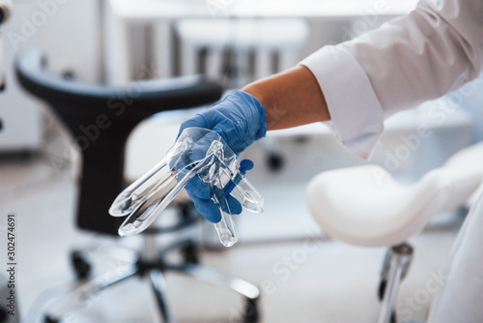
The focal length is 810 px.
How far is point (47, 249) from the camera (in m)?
2.046
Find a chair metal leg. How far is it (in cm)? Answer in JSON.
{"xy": [218, 278], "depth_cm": 178.5}
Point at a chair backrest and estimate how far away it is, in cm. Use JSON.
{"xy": [106, 126], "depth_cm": 152.5}
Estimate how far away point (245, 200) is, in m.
1.059
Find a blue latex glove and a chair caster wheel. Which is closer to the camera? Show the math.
Blue latex glove: pixel (235, 133), depth ~ 107.5 cm
Chair caster wheel: pixel (80, 265), depth ~ 190.1 cm
Depths: 107.5 < 190.1
Closer: blue latex glove
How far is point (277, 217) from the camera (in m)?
2.237
